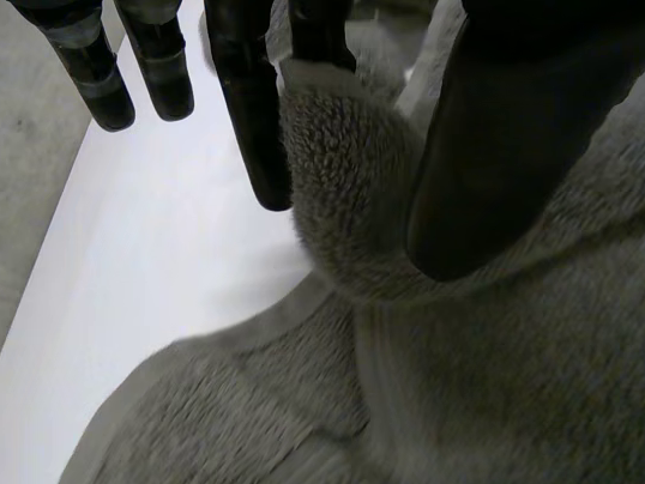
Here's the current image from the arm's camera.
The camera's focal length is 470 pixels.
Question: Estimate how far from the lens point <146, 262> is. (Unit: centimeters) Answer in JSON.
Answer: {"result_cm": 42.0}

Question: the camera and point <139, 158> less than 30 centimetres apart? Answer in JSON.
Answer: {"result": false}

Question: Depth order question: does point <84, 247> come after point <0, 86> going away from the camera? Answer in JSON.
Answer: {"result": false}

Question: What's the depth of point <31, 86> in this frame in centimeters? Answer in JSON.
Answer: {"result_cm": 62.5}

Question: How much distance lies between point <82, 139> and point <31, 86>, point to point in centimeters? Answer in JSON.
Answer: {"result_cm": 8.8}

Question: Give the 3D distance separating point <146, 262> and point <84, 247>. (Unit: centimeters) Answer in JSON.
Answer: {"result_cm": 14.2}

